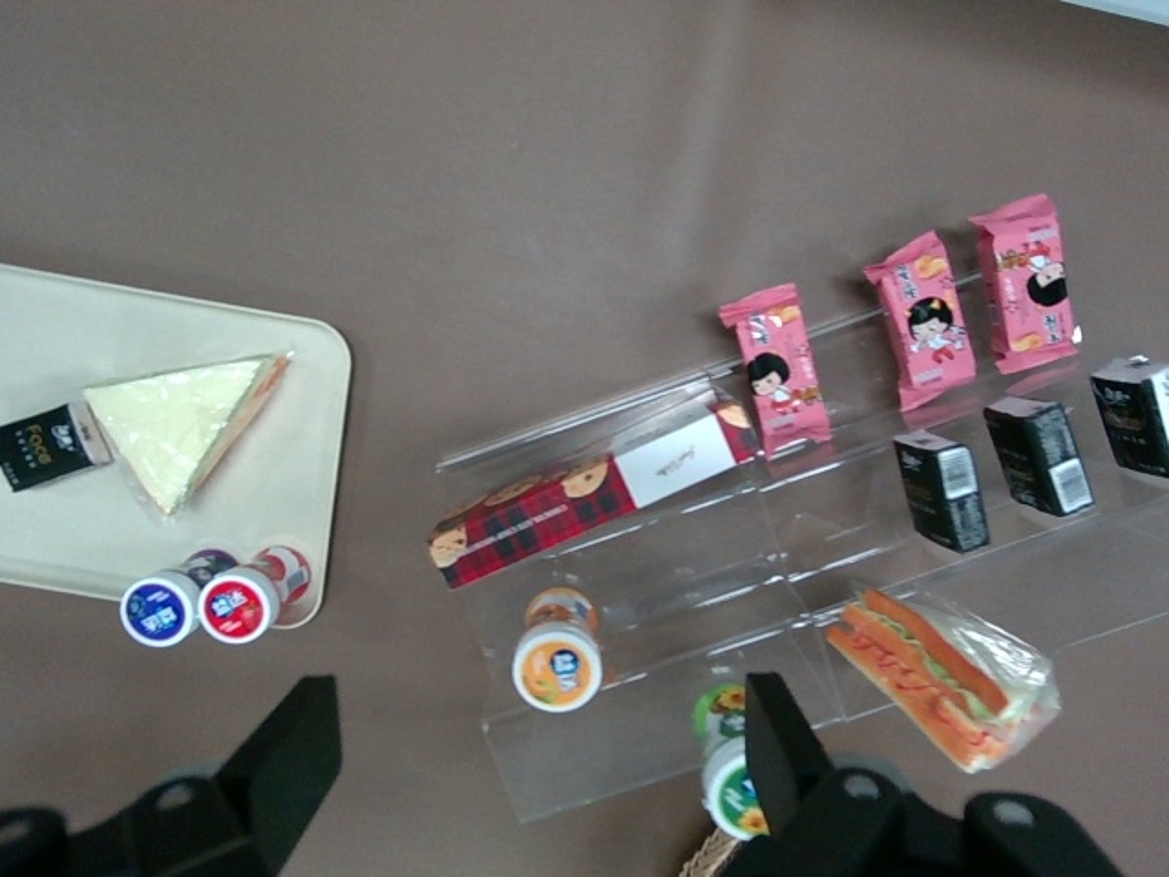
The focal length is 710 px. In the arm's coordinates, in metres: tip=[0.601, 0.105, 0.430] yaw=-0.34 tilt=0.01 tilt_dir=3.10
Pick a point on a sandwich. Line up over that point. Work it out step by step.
Sandwich: pixel (972, 686)
Going straight down, the gripper lands at: (589, 434)
Gap right in the image ≈ 0.204 m
Gap up in the image ≈ -0.109 m
Image right, in the arm's axes = (cos(yaw), sin(yaw)) = (cos(-0.34), sin(-0.34)) = (0.943, -0.333)
Image up, in the arm's axes = (-sin(yaw), cos(yaw)) = (0.333, 0.943)
Move = gap right * image right + gap up * image up = 0.204 * (0.943, -0.333) + (-0.109) * (0.333, 0.943) = (0.156, -0.171) m
New position = tip + move = (0.601, 0.105) + (0.156, -0.171) = (0.757, -0.066) m
Distance to move = sqrt(0.156^2 + (-0.171)^2) = 0.231 m
Lined up to begin with (within 0.02 m)? 0.231 >= 0.02, so no
